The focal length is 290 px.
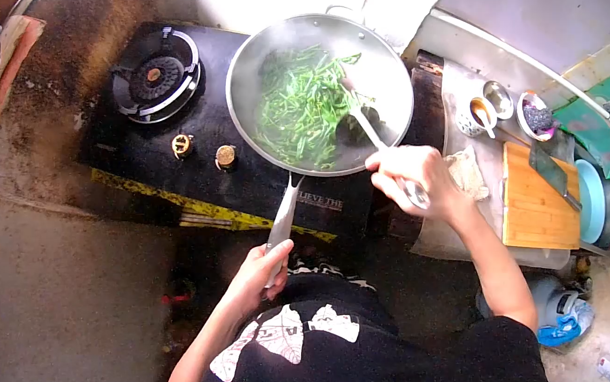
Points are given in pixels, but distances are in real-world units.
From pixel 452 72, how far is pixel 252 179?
0.588 m

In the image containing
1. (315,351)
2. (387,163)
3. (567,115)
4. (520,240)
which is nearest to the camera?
(315,351)

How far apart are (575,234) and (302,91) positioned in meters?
0.942

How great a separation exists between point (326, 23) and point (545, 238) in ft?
2.519

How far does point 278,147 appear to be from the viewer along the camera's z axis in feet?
1.738

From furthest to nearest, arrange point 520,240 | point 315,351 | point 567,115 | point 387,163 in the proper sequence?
point 567,115, point 520,240, point 387,163, point 315,351

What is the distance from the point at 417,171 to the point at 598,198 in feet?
3.804

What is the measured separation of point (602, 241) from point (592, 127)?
1.626 feet

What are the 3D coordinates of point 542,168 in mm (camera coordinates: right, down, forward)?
(679, -63, 612)

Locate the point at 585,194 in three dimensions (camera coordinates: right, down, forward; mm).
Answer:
(1165, 24, 759)

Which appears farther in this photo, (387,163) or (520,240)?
(520,240)

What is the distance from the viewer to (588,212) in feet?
2.486

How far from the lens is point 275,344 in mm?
238

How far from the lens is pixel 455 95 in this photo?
2.068ft

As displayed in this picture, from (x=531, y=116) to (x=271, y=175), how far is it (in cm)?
72.7

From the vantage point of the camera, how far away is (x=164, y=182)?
636 millimetres

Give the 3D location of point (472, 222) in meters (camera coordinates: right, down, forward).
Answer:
(0.209, 0.041, 0.314)

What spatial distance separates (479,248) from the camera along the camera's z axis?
31.5 cm

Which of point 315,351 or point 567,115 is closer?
point 315,351

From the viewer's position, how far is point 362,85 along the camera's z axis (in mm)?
582

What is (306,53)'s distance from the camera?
1.879 feet

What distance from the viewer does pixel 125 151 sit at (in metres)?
0.604
